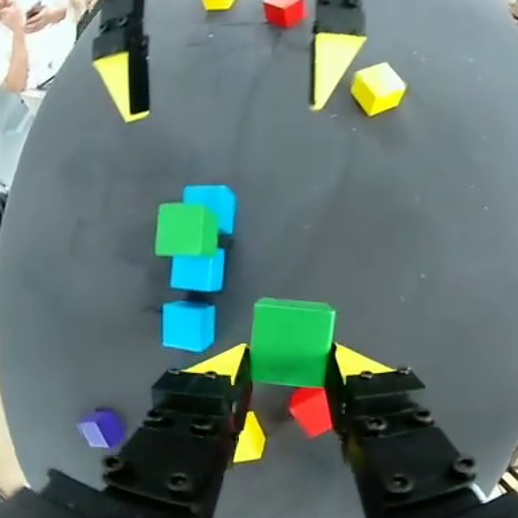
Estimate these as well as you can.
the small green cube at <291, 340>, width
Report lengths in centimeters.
3.0

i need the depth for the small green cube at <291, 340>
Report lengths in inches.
3.9

